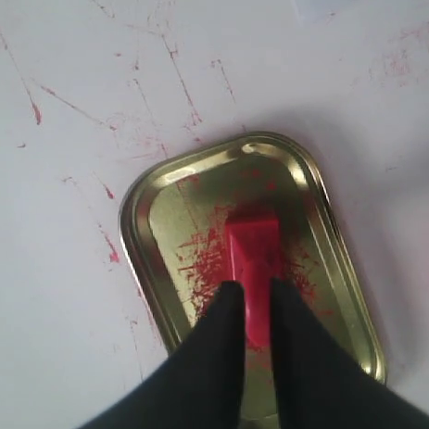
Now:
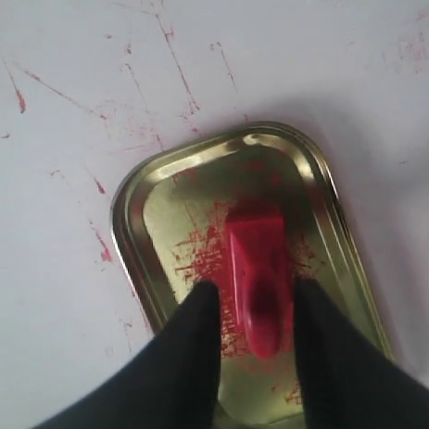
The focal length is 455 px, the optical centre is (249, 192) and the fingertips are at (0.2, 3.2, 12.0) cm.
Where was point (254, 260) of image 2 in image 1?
[252, 261]
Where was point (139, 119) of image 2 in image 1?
[145, 130]
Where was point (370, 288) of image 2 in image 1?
[359, 286]
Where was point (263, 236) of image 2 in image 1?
[260, 238]
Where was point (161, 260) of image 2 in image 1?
[165, 261]
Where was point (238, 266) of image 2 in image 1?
[237, 266]
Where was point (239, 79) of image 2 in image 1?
[238, 93]
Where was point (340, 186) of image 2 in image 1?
[331, 191]
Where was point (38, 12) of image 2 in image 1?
[54, 32]
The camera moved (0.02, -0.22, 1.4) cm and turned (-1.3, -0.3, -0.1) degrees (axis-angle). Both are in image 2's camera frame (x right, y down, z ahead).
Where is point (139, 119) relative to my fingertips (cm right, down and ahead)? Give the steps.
Same point in image 1: (145, 130)
Lens distortion: small
Corrected for the turn = (145, 130) rotated by (1.3, 0.3, 0.1) degrees = (147, 119)
Parallax in x = 147 - 139 = 8 px, too small to triangulate
Depth by eye ≈ 17.4 cm
Right of the camera = (x - centre x) × depth / focal length = (139 - 249) × 17.4 / 455 = -4.2 cm
Down from the camera = (y - centre y) × depth / focal length = (119 - 192) × 17.4 / 455 = -2.8 cm
Offset = (right, down, depth) - fingertips = (-4.2, -2.8, 17.4) - (0.2, 3.2, 12.0) = (-4.4, -6.0, 5.4) cm
Is that point where the fingertips would close? no
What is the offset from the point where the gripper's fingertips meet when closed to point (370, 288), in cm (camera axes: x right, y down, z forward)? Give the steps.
Same point in image 1: (359, 286)
Lens distortion: small
Corrected for the turn = (359, 286) rotated by (1.3, 0.3, 0.1) degrees = (361, 276)
Parallax in y = 276 - 288 = -12 px
Pixels from centre = 276 - 192 = 84 px
Depth = (focal length × move down - pixels from centre × move ahead) / parallax = (455 × (-0.22) - 84 × 1.4) / (-12) = (-100.1 - 117.6) / (-12) = -217.7 / (-12) = 18.1 cm
Right of the camera = (x - centre x) × depth / focal length = (370 - 249) × 18.1 / 455 = 4.8 cm
Down from the camera = (y - centre y) × depth / focal length = (288 - 192) × 18.1 / 455 = 3.8 cm
Offset = (right, down, depth) - fingertips = (4.8, 3.8, 18.1) - (0.2, 3.2, 12.0) = (4.6, 0.6, 6.1) cm
Is that point where the fingertips would close? no
